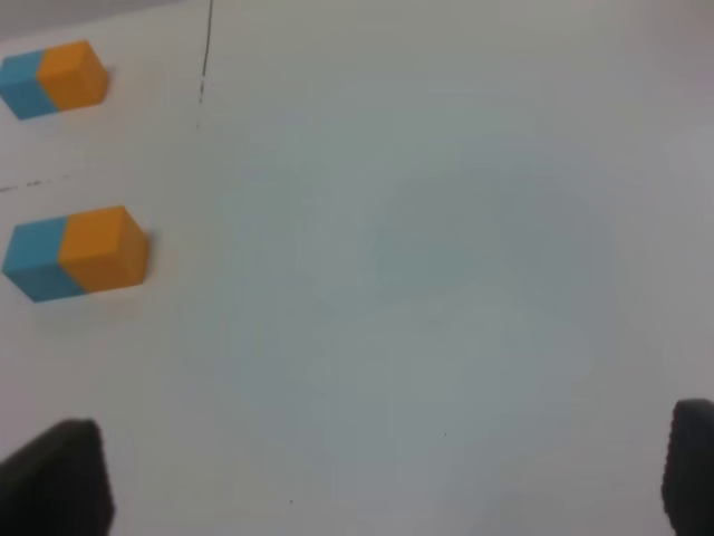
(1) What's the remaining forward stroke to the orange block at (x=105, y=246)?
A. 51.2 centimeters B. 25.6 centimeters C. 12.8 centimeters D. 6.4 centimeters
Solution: B
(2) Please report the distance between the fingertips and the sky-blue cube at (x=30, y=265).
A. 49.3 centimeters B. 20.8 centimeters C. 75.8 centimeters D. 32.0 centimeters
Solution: D
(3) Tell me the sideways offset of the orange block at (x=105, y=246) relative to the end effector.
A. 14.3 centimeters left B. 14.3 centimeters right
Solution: A
